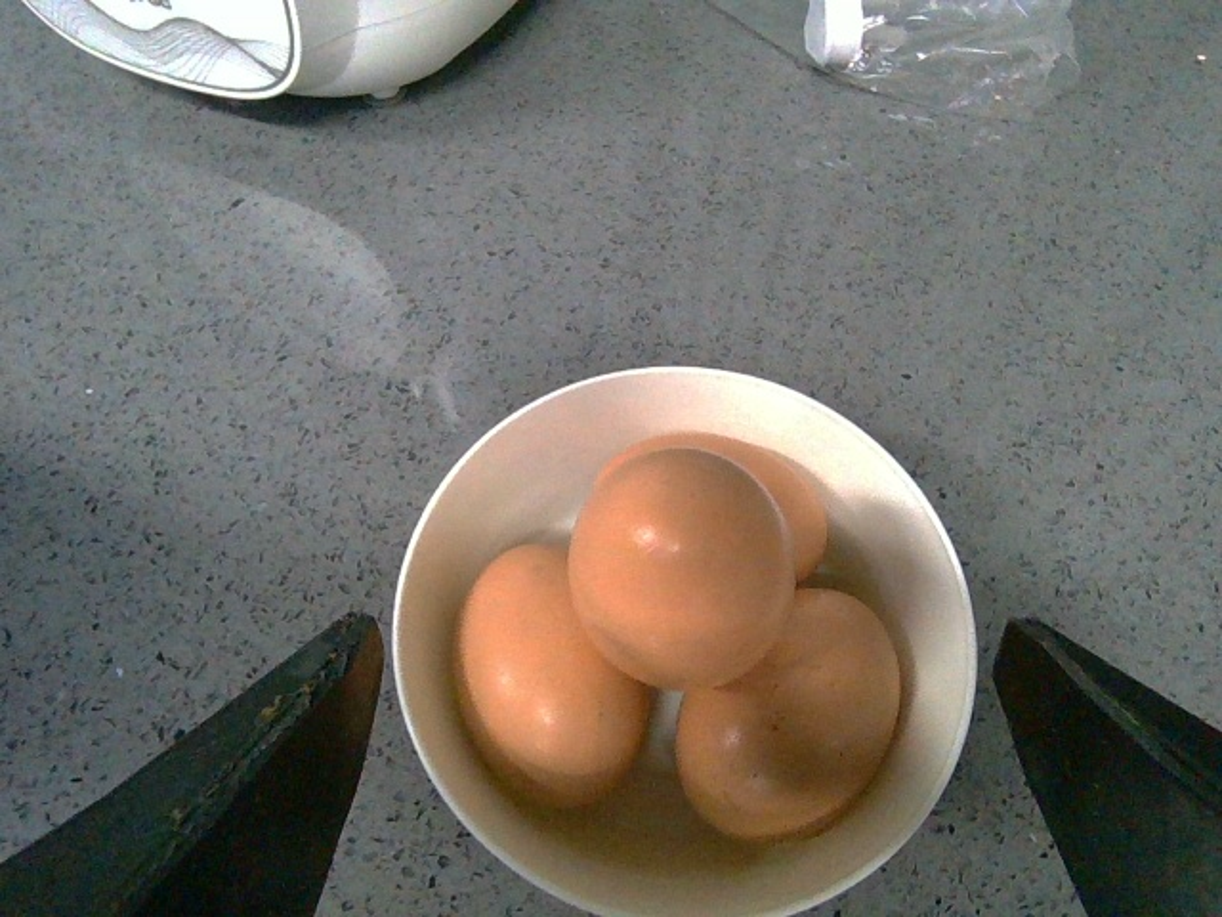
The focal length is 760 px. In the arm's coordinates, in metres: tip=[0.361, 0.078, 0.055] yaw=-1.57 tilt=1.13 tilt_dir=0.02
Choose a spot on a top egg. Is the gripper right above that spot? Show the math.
Top egg: at (682, 566)
Spot straight below the gripper: (659, 777)
Offset right in the image ~ 0.003 m
Offset up in the image ~ 0.019 m
Image right, in the arm's axes = (cos(yaw), sin(yaw)) = (cos(-1.57), sin(-1.57)) = (0.001, -1.000)
Image up, in the arm's axes = (-sin(yaw), cos(yaw)) = (1.000, 0.001)
Move = offset right * image right + offset up * image up = 0.003 * (0.001, -1.000) + 0.019 * (1.000, 0.001) = (0.019, -0.003) m
Target = tip + move = (0.361, 0.078) + (0.019, -0.003) = (0.380, 0.075) m
Length of the move = sqrt(0.019**2 + (-0.003)**2) = 0.019 m
Lined up (within 0.02 m)? 0.019 < 0.02, so yes
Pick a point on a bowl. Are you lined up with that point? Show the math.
Bowl: at (499, 469)
Spot straight below the gripper: (659, 777)
Offset right in the image ~ -0.035 m
Offset up in the image ~ 0.060 m
Image right, in the arm's axes = (cos(yaw), sin(yaw)) = (cos(-1.57), sin(-1.57)) = (0.001, -1.000)
Image up, in the arm's axes = (-sin(yaw), cos(yaw)) = (1.000, 0.001)
Move = offset right * image right + offset up * image up = -0.035 * (0.001, -1.000) + 0.060 * (1.000, 0.001) = (0.060, 0.035) m
Target = tip + move = (0.361, 0.078) + (0.060, 0.035) = (0.421, 0.113) m
Length of the move = sqrt(0.060**2 + 0.035**2) = 0.069 m
Lined up (within 0.02 m)? 0.069 >= 0.02, so no
